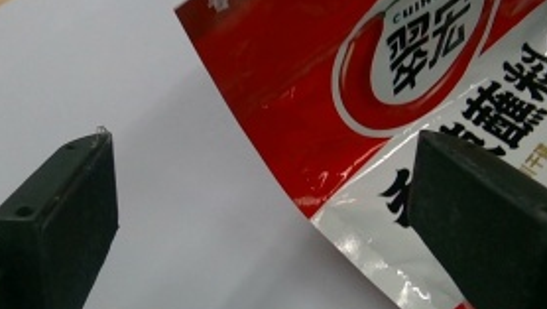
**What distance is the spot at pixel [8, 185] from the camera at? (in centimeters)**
22.5

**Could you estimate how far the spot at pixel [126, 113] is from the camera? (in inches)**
10.0

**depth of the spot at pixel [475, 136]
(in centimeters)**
21.4

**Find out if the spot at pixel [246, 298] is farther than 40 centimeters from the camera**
no

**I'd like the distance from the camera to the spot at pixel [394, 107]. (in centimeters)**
19.6

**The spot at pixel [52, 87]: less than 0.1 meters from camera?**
no

